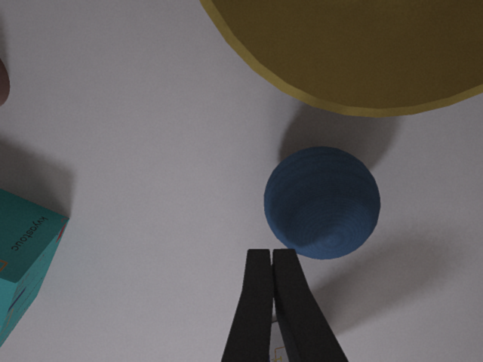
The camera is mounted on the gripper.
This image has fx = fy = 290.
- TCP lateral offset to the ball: Right 1.8 cm
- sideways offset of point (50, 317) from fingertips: Left 15.5 cm
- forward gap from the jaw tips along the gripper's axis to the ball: 0.9 cm
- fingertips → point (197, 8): 10.2 cm
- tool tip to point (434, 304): 16.7 cm
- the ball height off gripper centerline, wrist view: Up 2.1 cm
